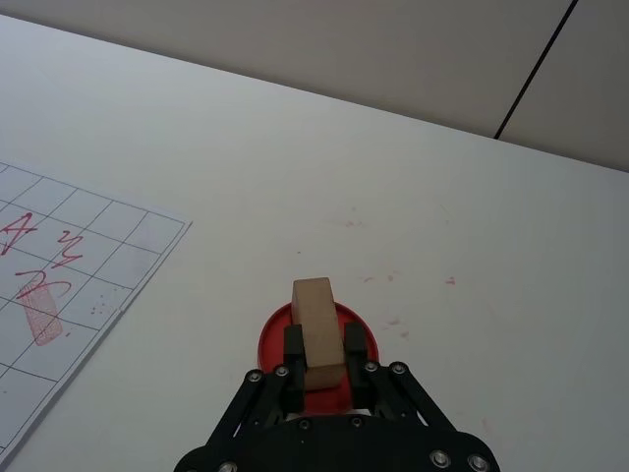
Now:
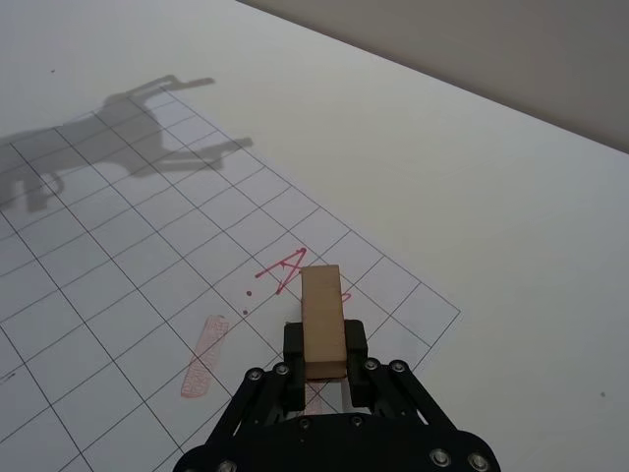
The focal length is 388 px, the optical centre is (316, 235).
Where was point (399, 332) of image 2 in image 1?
[132, 253]
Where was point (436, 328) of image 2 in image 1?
[165, 242]
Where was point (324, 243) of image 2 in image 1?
[51, 203]
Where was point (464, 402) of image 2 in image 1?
[194, 287]
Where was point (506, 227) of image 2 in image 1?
[219, 157]
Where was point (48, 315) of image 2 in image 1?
out of view
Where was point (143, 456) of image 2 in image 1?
out of view
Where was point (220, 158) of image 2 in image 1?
out of view
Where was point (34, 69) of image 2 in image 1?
out of view
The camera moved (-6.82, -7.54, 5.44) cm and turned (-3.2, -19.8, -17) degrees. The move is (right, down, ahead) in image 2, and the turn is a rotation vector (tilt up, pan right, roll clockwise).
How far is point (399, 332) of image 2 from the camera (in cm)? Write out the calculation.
Match in image 1: (132, 253)
Lens distortion: small
With the camera's turn undone = (132, 253) rotated by (3.2, 19.8, 17) degrees = (282, 200)
Shift in y = 200 - 332 = -132 px
Pixels from centre = 200 - 235 = -35 px
Depth = (focal length * move down - pixels from centre * move ahead) / shift = (388 * (-7.54) - (-35) * 5.44) / (-132) = (-2925.52 - (-190.4)) / (-132) = -2735.12 / (-132) = 20.7 cm
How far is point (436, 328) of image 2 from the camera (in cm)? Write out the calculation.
Match in image 1: (165, 242)
Lens distortion: small
With the camera's turn undone = (165, 242) rotated by (3.2, 19.8, 17) degrees = (311, 198)
Shift in y = 198 - 328 = -130 px
Pixels from centre = 198 - 235 = -37 px
Depth = (focal length * move down - pixels from centre * move ahead) / shift = (388 * (-7.54) - (-37) * 5.44) / (-130) = (-2925.52 - (-201.28)) / (-130) = -2724.24 / (-130) = 21.0 cm
